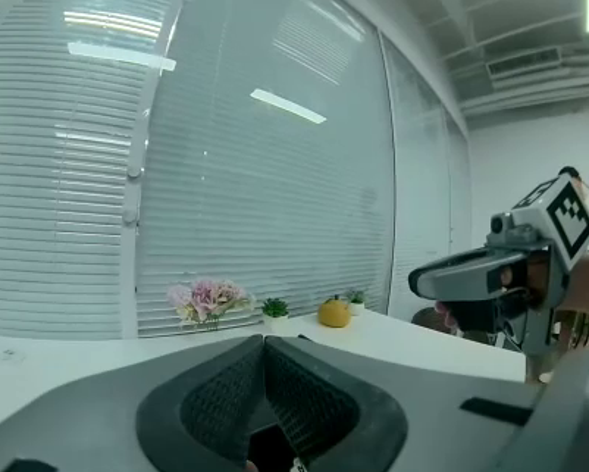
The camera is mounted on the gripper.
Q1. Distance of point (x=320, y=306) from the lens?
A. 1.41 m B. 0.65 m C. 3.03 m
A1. B

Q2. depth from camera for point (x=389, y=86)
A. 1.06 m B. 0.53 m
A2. A

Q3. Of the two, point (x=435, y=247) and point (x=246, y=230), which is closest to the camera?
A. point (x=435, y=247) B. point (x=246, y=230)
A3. B

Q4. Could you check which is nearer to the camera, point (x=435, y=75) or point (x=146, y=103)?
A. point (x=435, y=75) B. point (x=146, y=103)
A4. B

